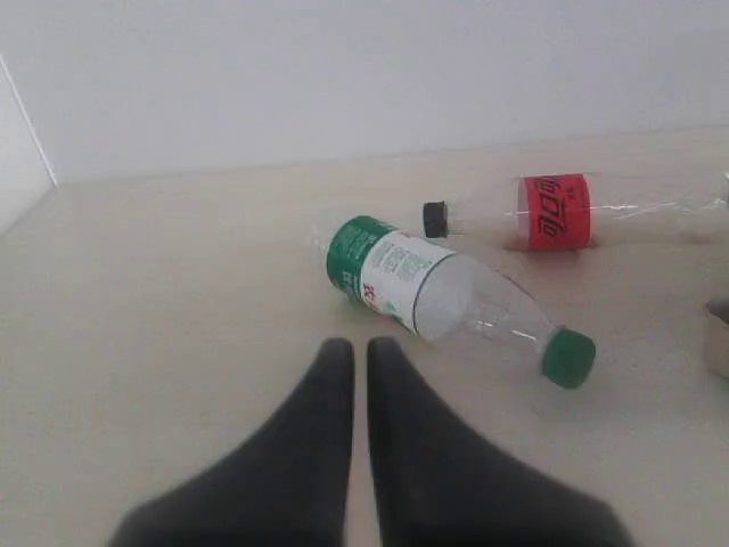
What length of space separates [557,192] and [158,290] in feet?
1.153

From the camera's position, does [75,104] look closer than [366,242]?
No

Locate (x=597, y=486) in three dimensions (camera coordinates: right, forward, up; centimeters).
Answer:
(12.3, 29.6, -12.4)

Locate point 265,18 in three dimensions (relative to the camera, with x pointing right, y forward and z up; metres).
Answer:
(-0.103, 0.601, 0.244)

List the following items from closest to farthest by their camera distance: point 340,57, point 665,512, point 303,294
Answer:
point 665,512 → point 303,294 → point 340,57

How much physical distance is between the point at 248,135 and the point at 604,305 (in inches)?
17.92

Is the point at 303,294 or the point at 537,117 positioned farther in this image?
the point at 537,117

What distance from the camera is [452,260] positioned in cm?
37.1

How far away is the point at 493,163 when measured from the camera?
631 millimetres

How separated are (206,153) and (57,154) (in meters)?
0.195

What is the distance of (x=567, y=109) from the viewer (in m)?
0.630

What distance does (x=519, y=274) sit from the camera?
45.7 cm

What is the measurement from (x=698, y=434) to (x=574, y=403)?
65 millimetres

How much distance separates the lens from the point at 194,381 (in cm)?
40.0

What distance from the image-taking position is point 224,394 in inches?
15.19

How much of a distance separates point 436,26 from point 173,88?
30.9cm

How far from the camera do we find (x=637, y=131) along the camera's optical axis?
0.639m

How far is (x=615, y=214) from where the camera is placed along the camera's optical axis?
49.8 centimetres

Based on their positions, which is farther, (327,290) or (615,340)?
(327,290)

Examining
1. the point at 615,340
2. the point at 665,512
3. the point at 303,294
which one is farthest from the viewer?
the point at 303,294

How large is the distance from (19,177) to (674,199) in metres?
0.722

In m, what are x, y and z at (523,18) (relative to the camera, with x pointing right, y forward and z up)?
(0.165, 0.578, 0.234)

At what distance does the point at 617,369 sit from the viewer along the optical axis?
360 millimetres
